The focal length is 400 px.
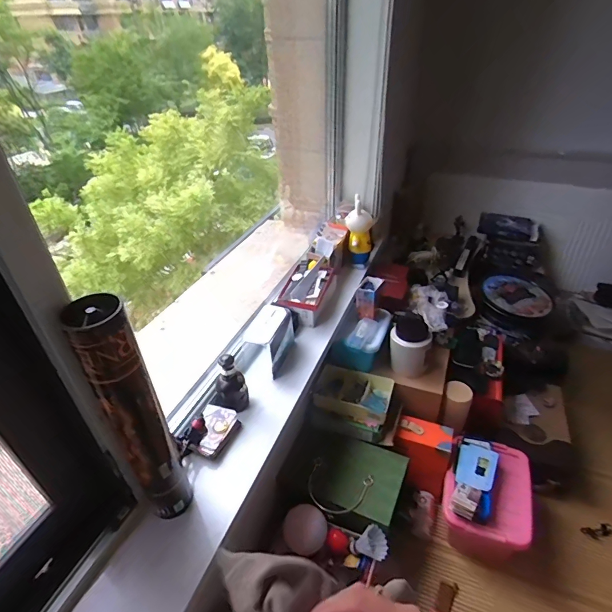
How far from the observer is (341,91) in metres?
1.15

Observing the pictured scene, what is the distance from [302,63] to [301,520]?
3.938 feet

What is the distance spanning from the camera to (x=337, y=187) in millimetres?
1291

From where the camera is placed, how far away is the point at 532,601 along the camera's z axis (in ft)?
3.01

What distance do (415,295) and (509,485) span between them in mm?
545

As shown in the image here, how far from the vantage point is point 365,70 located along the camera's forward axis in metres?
1.11

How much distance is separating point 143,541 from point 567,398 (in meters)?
1.32

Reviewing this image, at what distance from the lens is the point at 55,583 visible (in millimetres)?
568

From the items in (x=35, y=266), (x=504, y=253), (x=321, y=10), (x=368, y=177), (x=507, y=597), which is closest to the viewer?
(x=35, y=266)

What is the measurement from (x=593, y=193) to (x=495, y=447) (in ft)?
3.72

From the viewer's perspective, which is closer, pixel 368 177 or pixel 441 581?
pixel 441 581

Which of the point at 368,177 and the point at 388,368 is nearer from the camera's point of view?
the point at 388,368

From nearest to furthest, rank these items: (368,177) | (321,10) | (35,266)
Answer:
(35,266)
(321,10)
(368,177)

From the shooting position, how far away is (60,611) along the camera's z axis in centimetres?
55.2

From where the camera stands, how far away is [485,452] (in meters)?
1.01

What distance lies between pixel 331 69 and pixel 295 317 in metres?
0.71

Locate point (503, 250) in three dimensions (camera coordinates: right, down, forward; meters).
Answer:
(0.797, -0.223, 1.599)

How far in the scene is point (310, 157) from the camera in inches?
50.90

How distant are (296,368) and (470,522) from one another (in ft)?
1.75

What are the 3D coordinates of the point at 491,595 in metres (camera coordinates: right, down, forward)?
(0.432, 0.676, 0.924)

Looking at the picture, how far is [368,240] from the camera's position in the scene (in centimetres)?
117.5

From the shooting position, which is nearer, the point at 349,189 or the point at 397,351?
the point at 397,351

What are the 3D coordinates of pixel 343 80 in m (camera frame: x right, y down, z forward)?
(0.107, -0.644, 1.131)
